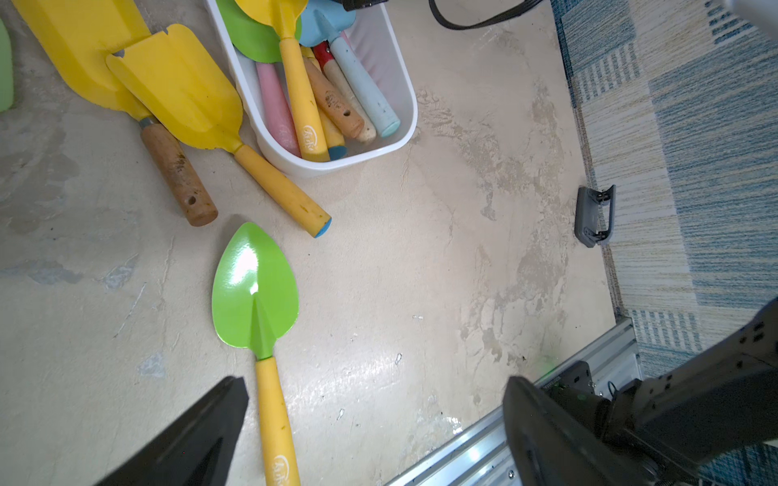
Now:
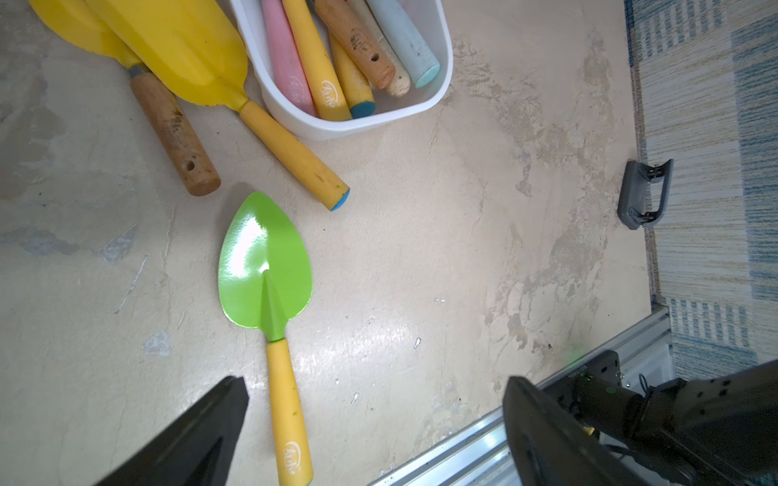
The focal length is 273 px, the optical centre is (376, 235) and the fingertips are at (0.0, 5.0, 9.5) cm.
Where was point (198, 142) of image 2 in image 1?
[198, 180]
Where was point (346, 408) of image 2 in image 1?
[332, 425]
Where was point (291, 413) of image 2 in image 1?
[279, 427]
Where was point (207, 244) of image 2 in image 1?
[202, 270]
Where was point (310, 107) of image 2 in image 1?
[296, 150]
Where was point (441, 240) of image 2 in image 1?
[416, 262]
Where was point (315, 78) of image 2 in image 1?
[301, 124]
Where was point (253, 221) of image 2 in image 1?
[245, 248]
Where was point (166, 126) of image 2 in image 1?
[171, 167]
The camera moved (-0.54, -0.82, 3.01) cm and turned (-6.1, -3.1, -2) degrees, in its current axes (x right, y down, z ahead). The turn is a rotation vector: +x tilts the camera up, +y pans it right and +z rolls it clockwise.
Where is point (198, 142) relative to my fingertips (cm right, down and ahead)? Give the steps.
In image 1: (198, 180)
Lens distortion: small
Without the rotation = (198, 180) rotated by (6.1, 3.1, 2) degrees = (216, 145)
Parallax in x = 216 − 198 = 18 px
Pixels from centre = 216 − 376 = -160 px
Depth = (focal length × move right − pixels from centre × move ahead) ÷ parallax = (273 × (-0.54) − (-160) × 3.01) ÷ 18 = (-147.42 − (-481.6)) ÷ 18 = 334.18 ÷ 18 = 18.6 cm
Right of the camera ≈ -12.1 cm
Down from the camera ≈ -6.0 cm
From the fingertips = (right, down, depth) − fingertips = (-12.1, -6.0, 18.6) − (0.0, 5.0, 9.5) = (-12.1, -11.0, 9.1) cm
Between the fingers? no
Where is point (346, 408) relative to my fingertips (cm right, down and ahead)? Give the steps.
In image 1: (332, 425)
Lens distortion: small
Without the rotation = (332, 425) rotated by (6.1, 3.1, 2) degrees = (344, 382)
Parallax in y = 382 − 408 = -26 px
Pixels from centre = 382 − 235 = 147 px
Depth = (focal length × move down − pixels from centre × move ahead) ÷ parallax = (273 × (-0.82) − 147 × 3.01) ÷ (-26) = (-223.86 − 442.47) ÷ (-26) = -666.33 ÷ (-26) = 25.6 cm
Right of the camera ≈ -2.8 cm
Down from the camera ≈ 15.3 cm
From the fingertips = (right, down, depth) − fingertips = (-2.8, 15.3, 25.6) − (0.0, 5.0, 9.5) = (-2.8, 10.3, 16.1) cm
Between the fingers? no
